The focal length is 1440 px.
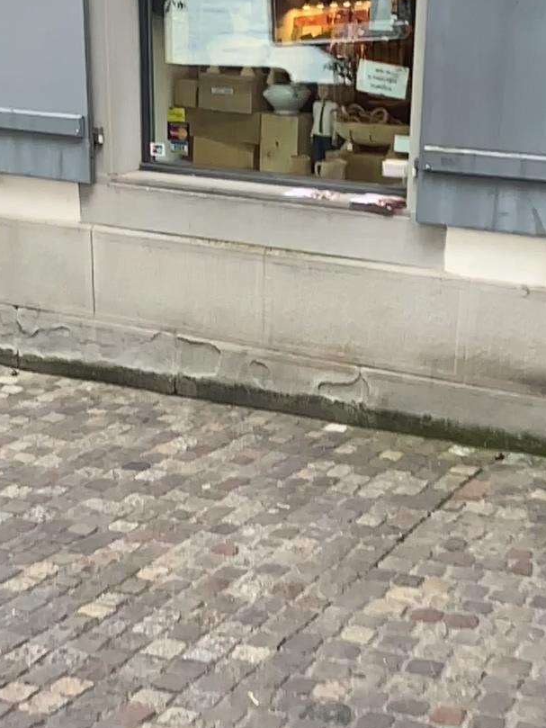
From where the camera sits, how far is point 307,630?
368cm

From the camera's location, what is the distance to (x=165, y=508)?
4.55m

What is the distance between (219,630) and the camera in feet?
12.1

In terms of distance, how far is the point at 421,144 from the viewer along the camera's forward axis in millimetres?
5055
